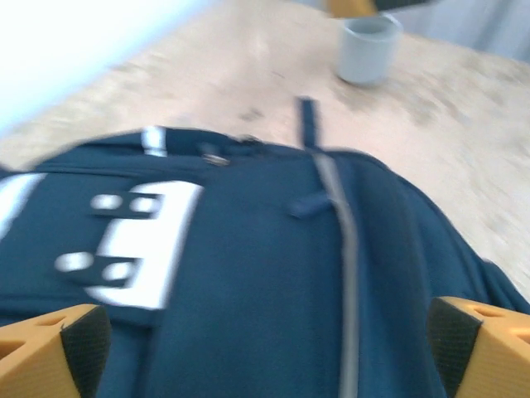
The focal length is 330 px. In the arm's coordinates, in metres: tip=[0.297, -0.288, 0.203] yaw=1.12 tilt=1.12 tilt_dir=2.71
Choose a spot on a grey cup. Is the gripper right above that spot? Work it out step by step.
Grey cup: pixel (367, 50)
Spot straight below the gripper: (277, 384)
Offset right in the image: about 0.127 m
Offset up in the image: about 0.386 m
Image right, in the arm's axes = (cos(yaw), sin(yaw)) = (cos(1.12), sin(1.12)) = (0.436, 0.900)
Image up, in the arm's axes = (-sin(yaw), cos(yaw)) = (-0.900, 0.436)
Move = offset right * image right + offset up * image up = 0.127 * (0.436, 0.900) + 0.386 * (-0.900, 0.436) = (-0.292, 0.283) m
New position = tip + move = (0.297, -0.288) + (-0.292, 0.283) = (0.005, -0.005) m
Length of the move = sqrt((-0.292)^2 + 0.283^2) = 0.407 m
Lined up (within 0.02 m)? 0.407 >= 0.02, so no
